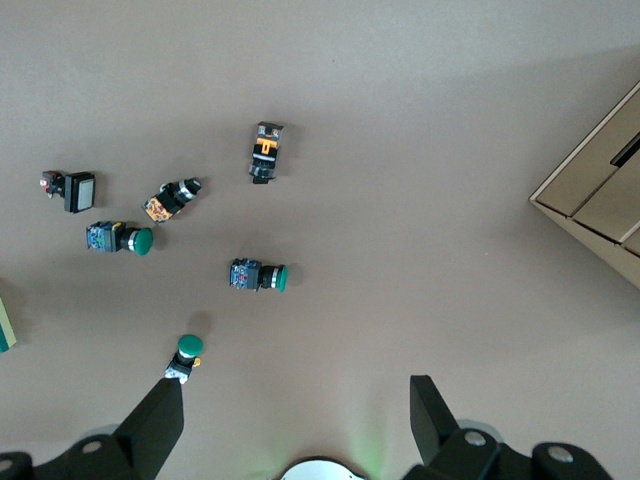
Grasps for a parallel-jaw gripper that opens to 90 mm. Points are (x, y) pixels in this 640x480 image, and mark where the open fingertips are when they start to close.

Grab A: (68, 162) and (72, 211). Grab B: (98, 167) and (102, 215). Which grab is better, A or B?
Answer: A

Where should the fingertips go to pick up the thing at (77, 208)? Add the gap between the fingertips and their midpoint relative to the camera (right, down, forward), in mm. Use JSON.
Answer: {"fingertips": [[78, 158], [79, 219]], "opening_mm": 85, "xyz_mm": [-329, -70, 518]}

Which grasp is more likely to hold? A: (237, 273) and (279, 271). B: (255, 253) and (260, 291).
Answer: B

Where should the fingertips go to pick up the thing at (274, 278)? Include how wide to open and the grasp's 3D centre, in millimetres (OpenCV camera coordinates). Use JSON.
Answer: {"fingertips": [[256, 294], [260, 251]], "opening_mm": 70, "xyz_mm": [-93, 46, 562]}

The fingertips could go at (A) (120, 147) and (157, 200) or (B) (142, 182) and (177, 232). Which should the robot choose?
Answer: B

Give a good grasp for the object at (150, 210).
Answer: [[159, 178], [191, 211]]

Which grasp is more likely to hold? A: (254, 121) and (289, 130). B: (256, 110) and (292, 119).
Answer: A

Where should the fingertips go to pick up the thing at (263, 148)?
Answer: [[247, 151], [285, 158]]

